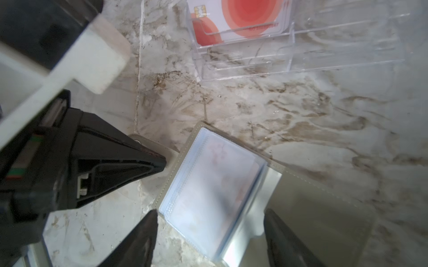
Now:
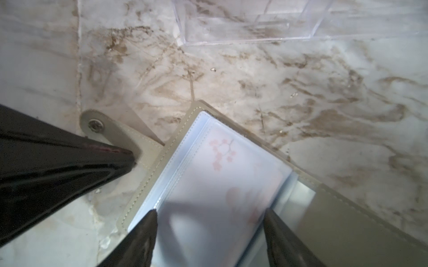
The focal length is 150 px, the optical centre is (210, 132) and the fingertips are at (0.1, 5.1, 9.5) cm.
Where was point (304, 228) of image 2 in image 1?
[274, 200]
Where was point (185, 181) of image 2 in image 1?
[194, 173]
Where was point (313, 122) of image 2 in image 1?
[290, 130]
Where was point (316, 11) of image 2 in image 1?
[294, 53]
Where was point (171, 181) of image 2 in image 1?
[185, 173]
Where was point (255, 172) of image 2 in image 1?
[239, 165]
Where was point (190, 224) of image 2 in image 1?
[199, 201]
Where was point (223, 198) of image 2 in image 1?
[219, 183]
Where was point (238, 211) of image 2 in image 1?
[229, 192]
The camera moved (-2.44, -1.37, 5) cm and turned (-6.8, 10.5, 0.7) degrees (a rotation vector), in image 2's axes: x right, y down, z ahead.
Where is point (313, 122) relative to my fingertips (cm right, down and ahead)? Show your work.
Match in image 1: (290, 130)
Lens distortion: small
With the camera's turn undone = (290, 130) rotated by (6.8, -10.5, -0.7) degrees = (258, 112)
Disparity in x = 258 - 313 = -55 px
Pixels from centre = 258 - 210 = 48 px
Depth = (focal length × move right - pixels from centre × move ahead) / disparity = (150 × (-2.44) - 48 × 5) / (-55) = (-366 - 240) / (-55) = -606 / (-55) = 11.0 cm
Right of the camera = (x - centre x) × depth / focal length = (313 - 210) × 11.0 / 150 = 7.6 cm
Down from the camera = (y - centre y) × depth / focal length = (122 - 132) × 11.0 / 150 = -0.7 cm
Offset = (right, down, depth) - fingertips = (7.6, -0.7, 11.0) - (0.1, 5.1, 9.5) = (7.5, -5.8, 1.5) cm
Would the fingertips close on that exact spot? no
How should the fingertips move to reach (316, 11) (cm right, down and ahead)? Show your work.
Match in image 1: (294, 53)
Lens distortion: small
With the camera's turn undone = (294, 53) rotated by (6.8, -10.5, -0.7) degrees = (264, 36)
Disparity in x = 264 - 316 = -52 px
Pixels from centre = 264 - 210 = 54 px
Depth = (focal length × move right - pixels from centre × move ahead) / disparity = (150 × (-2.44) - 54 × 5) / (-52) = (-366 - 270) / (-52) = -636 / (-52) = 12.2 cm
Right of the camera ≈ 8.6 cm
Down from the camera ≈ -9.2 cm
Offset = (right, down, depth) - fingertips = (8.6, -9.2, 12.2) - (0.1, 5.1, 9.5) = (8.5, -14.3, 2.7) cm
Would the fingertips close on that exact spot? no
